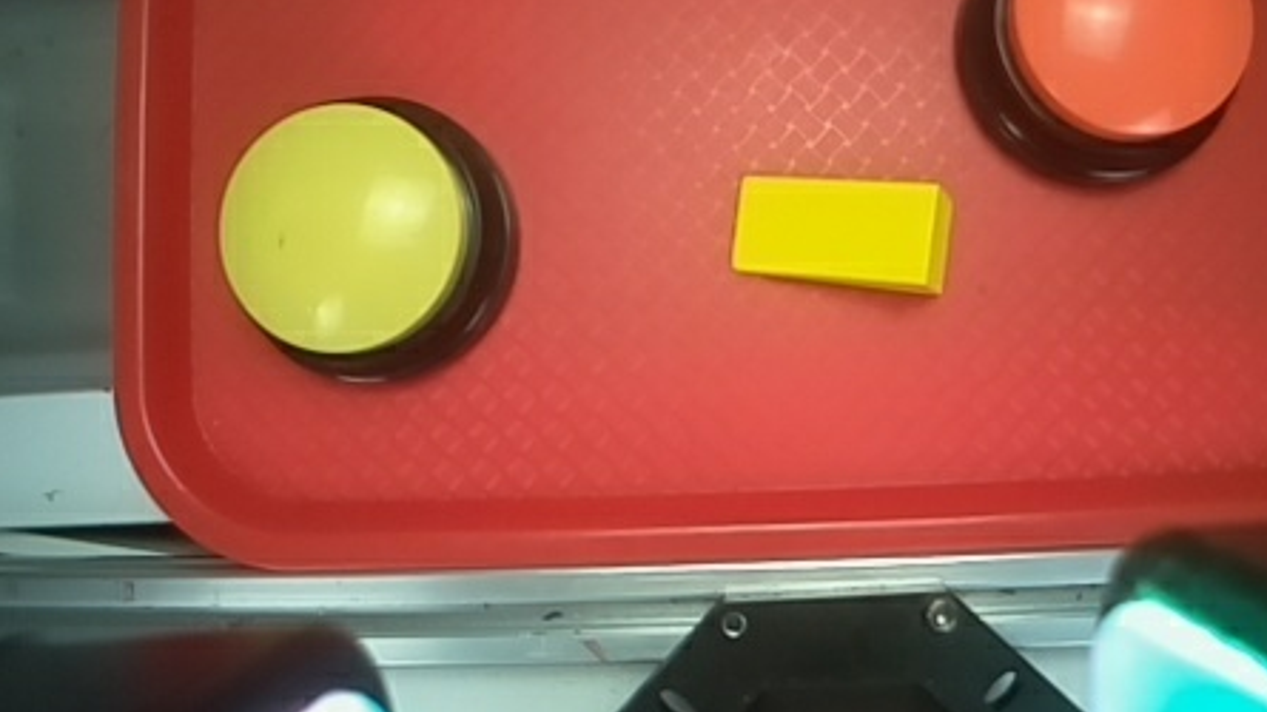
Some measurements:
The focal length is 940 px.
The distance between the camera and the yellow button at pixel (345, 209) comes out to 0.255 m.
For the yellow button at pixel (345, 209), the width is 0.070 m.
